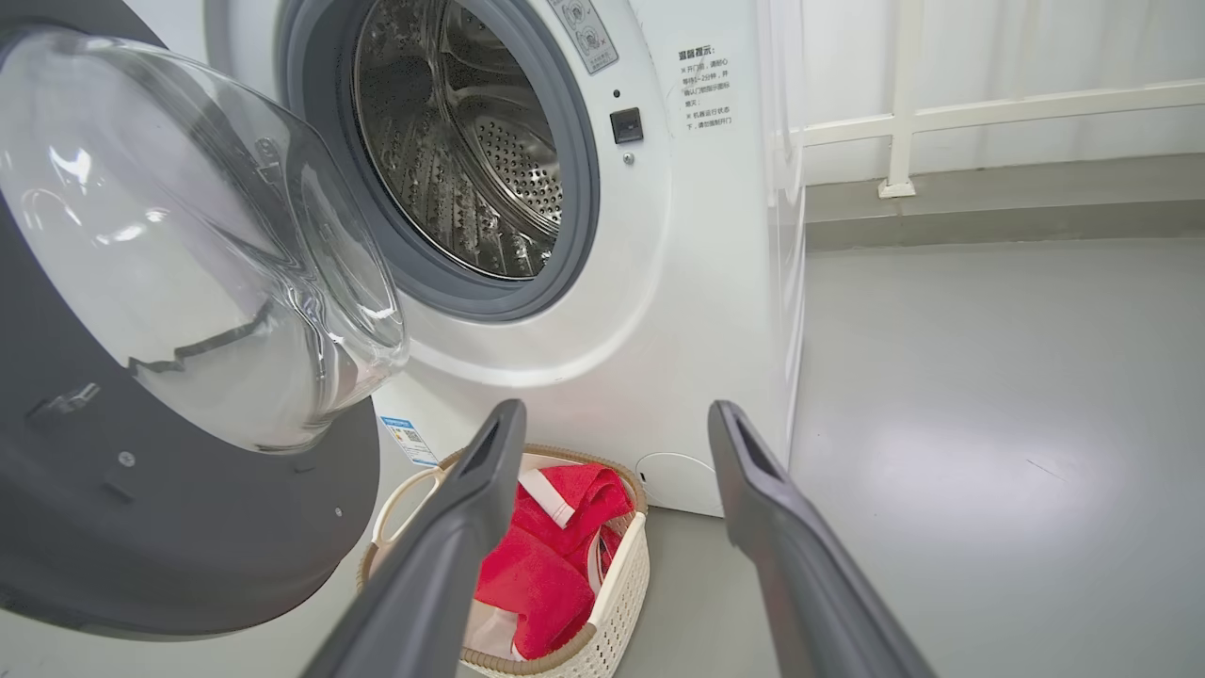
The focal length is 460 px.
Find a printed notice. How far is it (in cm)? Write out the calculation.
Position in the image: (704, 88)
Endpoints: (680, 91), (731, 83)
Apparent size = √((731 − 680)² + (91 − 83)²) = 52 px
Physical size ≈ 3.1 cm
Distance from the camera = focal length × physical size / apparent size = 460 × 3.1 / 52 = 27.4 cm
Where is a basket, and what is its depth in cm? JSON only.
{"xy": [608, 643], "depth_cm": 38.6}
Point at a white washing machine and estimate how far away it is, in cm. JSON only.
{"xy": [617, 316], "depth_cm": 43.0}
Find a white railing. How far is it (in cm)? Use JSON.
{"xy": [960, 119], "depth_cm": 87.8}
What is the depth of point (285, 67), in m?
0.415
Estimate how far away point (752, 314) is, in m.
0.358
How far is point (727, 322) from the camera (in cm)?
37.2
